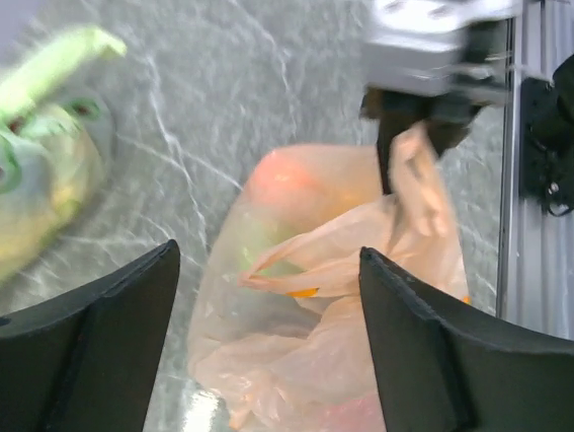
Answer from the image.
### Less than 400 mm from the camera: is that where the spot at pixel (310, 399) is?
Yes

### Less than 700 mm from the camera: is that where the spot at pixel (512, 121) is?
Yes

### Less than 40 mm from the camera: is that where the spot at pixel (48, 335) is?
No

### Less than 400 mm from the camera: is that where the spot at pixel (352, 121) is?
No

